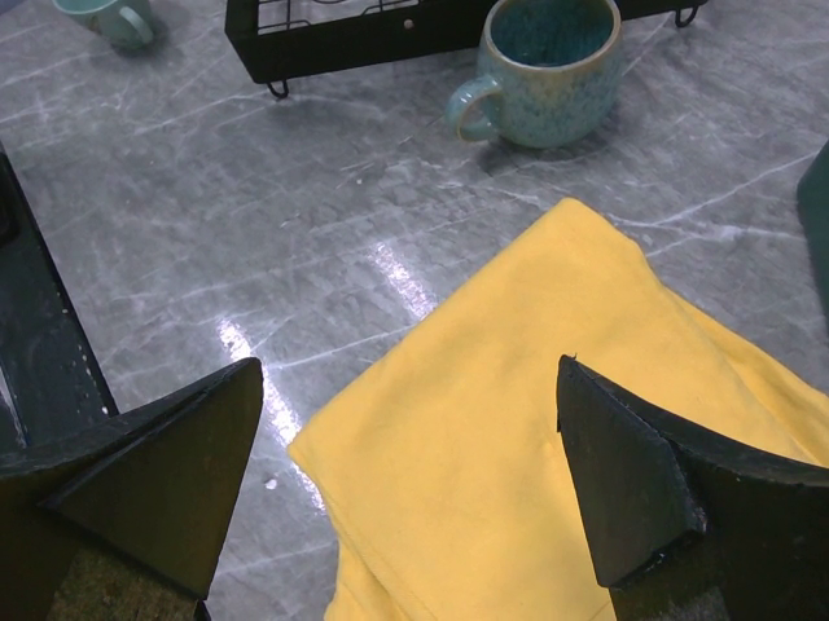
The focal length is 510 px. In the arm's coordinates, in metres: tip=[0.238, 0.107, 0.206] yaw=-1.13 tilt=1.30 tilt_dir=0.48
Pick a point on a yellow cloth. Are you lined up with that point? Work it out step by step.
Yellow cloth: pixel (435, 462)
Spot straight below the gripper: (460, 454)
Error right in the picture ≈ -0.015 m
Error up in the picture ≈ -0.005 m
Picture right, in the arm's axes = (cos(yaw), sin(yaw)) = (cos(-1.13), sin(-1.13)) = (0.427, -0.904)
Picture up, in the arm's axes = (-sin(yaw), cos(yaw)) = (0.904, 0.427)
Move = error right * picture right + error up * picture up = -0.015 * (0.427, -0.904) + (-0.005) * (0.904, 0.427) = (-0.011, 0.011) m
New position = tip + move = (0.238, 0.107) + (-0.011, 0.011) = (0.227, 0.118) m
Distance to move = sqrt((-0.011)^2 + 0.011^2) = 0.016 m
Lined up (within 0.02 m)? 0.016 < 0.02, so yes
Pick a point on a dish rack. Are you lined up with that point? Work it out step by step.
Dish rack: pixel (286, 39)
Spot straight below the gripper: (460, 454)
Error right in the picture ≈ -0.129 m
Error up in the picture ≈ 0.326 m
Picture right, in the arm's axes = (cos(yaw), sin(yaw)) = (cos(-1.13), sin(-1.13)) = (0.427, -0.904)
Picture up, in the arm's axes = (-sin(yaw), cos(yaw)) = (0.904, 0.427)
Move = error right * picture right + error up * picture up = -0.129 * (0.427, -0.904) + 0.326 * (0.904, 0.427) = (0.240, 0.256) m
New position = tip + move = (0.238, 0.107) + (0.240, 0.256) = (0.478, 0.363) m
Distance to move = sqrt(0.240^2 + 0.256^2) = 0.351 m
Lined up (within 0.02 m)? 0.351 >= 0.02, so no
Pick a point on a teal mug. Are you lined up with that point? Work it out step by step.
Teal mug: pixel (542, 89)
Spot straight below the gripper: (460, 454)
Error right in the picture ≈ 0.067 m
Error up in the picture ≈ 0.231 m
Picture right, in the arm's axes = (cos(yaw), sin(yaw)) = (cos(-1.13), sin(-1.13)) = (0.427, -0.904)
Picture up, in the arm's axes = (-sin(yaw), cos(yaw)) = (0.904, 0.427)
Move = error right * picture right + error up * picture up = 0.067 * (0.427, -0.904) + 0.231 * (0.904, 0.427) = (0.237, 0.038) m
New position = tip + move = (0.238, 0.107) + (0.237, 0.038) = (0.475, 0.145) m
Distance to move = sqrt(0.237^2 + 0.038^2) = 0.240 m
Lined up (within 0.02 m)? 0.240 >= 0.02, so no
